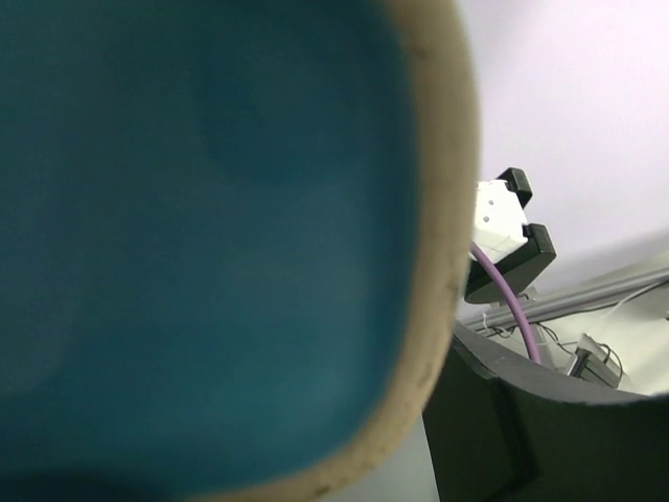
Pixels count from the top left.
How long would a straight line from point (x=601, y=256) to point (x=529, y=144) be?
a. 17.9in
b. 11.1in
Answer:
b.
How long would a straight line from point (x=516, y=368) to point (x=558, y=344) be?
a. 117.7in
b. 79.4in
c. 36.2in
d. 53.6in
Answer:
c.
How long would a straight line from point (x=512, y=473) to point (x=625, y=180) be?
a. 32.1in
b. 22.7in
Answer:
a.
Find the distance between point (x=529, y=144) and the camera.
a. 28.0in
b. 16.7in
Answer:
a.
